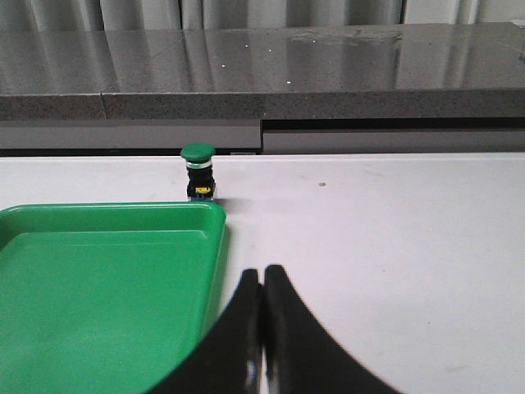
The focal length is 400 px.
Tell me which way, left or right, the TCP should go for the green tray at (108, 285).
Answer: Left, judging by the image.
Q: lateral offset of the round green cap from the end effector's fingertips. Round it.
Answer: Around 0.07 meters to the left.
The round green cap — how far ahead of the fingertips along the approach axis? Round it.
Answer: About 0.33 meters along the axis.
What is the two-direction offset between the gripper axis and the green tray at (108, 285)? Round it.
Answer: It's 0.14 meters to the left and 0.14 meters down in the gripper's frame.
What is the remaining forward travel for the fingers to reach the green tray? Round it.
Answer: 0.22 meters ahead.
